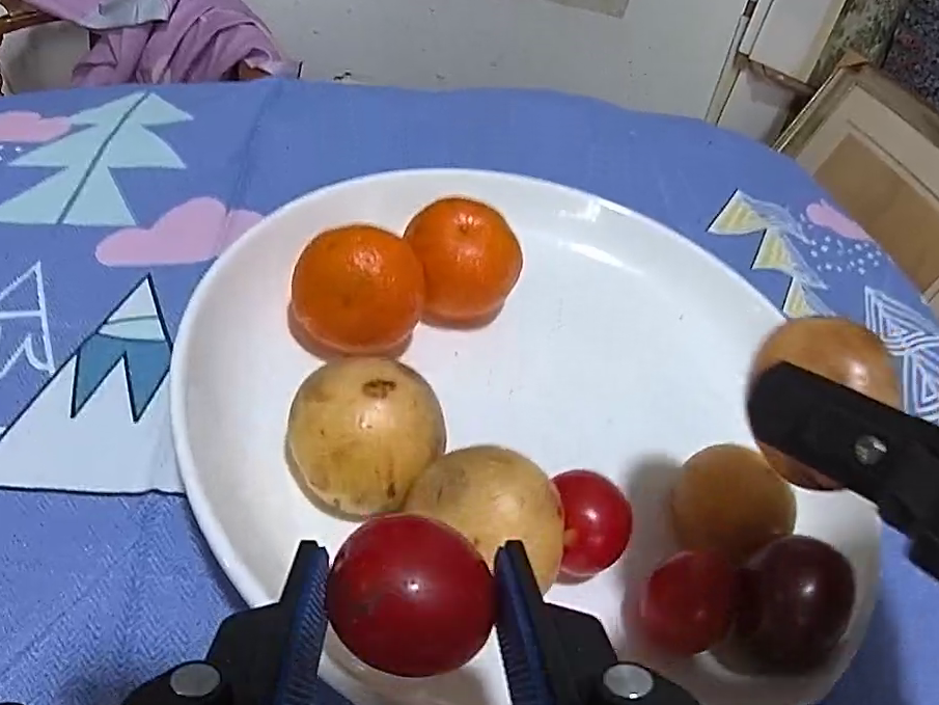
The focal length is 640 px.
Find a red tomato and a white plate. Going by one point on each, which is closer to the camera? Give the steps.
Red tomato: pixel (409, 589), depth: about 10.4 cm
White plate: pixel (616, 354), depth: about 25.8 cm
Comparison: 10.4 < 25.8
Answer: red tomato
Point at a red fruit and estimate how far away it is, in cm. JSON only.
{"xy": [686, 612], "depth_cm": 15.6}
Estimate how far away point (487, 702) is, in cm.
15.1
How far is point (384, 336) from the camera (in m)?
0.214
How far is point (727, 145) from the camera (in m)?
0.443
